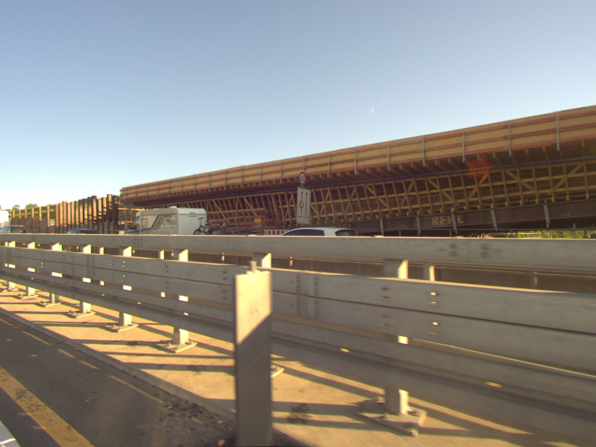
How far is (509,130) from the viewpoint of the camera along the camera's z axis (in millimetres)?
16559

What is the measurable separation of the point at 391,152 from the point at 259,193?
1106cm

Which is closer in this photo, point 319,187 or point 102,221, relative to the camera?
point 319,187

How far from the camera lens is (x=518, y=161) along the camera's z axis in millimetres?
18882

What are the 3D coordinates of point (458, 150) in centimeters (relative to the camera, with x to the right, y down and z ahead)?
(739, -330, 1772)

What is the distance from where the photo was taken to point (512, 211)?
18907mm

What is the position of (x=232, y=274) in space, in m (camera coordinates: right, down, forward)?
(-1.83, 1.38, 10.26)

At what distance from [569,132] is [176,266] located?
1585 cm

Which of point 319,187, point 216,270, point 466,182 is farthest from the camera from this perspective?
point 319,187

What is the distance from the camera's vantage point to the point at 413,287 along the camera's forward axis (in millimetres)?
7762

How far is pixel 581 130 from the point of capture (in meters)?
15.2

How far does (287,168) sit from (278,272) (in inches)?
569

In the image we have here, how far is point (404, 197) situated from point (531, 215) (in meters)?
6.59

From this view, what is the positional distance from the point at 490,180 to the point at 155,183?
26.2 meters

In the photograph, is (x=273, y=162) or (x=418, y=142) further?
(x=273, y=162)

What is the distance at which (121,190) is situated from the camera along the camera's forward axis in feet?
119

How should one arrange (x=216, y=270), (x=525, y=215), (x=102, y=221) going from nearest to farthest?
1. (x=216, y=270)
2. (x=525, y=215)
3. (x=102, y=221)

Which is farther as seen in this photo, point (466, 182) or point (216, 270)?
point (466, 182)

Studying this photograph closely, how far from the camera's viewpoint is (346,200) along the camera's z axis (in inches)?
929

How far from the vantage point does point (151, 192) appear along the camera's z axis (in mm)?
33105

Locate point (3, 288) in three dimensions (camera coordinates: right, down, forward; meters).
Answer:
(-7.18, 1.54, 8.58)

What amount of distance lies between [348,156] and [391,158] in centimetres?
254

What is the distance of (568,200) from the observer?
20270 millimetres
